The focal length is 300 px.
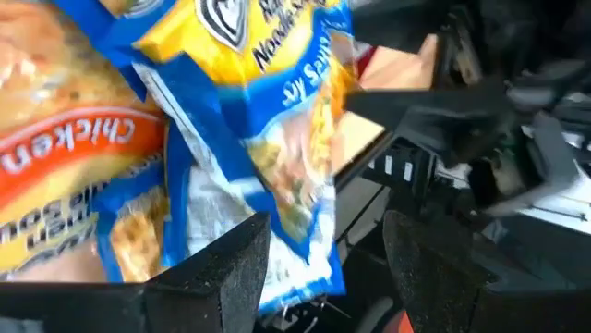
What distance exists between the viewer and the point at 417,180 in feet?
2.140

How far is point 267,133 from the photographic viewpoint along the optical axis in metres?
0.126

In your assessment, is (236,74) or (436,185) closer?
(236,74)

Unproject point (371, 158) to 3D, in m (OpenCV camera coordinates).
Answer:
(0.103, -0.016, 0.419)

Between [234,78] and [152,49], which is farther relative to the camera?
[234,78]

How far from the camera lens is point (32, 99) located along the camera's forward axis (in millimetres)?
80

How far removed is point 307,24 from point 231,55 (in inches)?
1.79

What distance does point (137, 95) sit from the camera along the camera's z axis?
110 millimetres

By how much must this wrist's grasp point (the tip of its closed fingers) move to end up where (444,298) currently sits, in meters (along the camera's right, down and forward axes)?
(0.024, 0.011, -0.041)

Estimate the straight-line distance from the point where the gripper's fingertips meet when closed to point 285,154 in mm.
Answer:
39

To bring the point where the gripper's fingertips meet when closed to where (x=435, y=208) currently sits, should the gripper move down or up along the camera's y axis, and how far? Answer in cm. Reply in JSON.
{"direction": "down", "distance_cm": 6.7}

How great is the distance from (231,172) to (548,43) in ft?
0.566

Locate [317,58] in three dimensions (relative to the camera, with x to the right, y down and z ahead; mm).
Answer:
(9, -52, 140)

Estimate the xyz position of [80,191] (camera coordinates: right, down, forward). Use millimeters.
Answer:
(-78, 8, 106)

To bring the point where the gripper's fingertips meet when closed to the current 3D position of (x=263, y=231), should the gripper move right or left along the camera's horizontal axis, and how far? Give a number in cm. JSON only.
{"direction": "left", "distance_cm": 2.0}

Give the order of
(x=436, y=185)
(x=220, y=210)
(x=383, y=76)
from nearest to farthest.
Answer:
(x=220, y=210) → (x=383, y=76) → (x=436, y=185)

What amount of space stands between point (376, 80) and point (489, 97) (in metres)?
0.227

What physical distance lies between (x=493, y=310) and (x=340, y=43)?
13.6cm

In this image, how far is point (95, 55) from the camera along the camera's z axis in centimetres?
9.1

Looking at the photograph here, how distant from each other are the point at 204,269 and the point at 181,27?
0.077m

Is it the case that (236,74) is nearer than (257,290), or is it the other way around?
(257,290)

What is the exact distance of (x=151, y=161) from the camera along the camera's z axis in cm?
13.2

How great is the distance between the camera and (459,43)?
18.7 cm

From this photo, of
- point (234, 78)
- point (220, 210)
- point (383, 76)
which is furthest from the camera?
point (383, 76)

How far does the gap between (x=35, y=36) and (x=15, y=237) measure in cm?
6.0

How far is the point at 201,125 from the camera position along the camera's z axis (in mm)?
111

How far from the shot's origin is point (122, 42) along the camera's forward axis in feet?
0.288
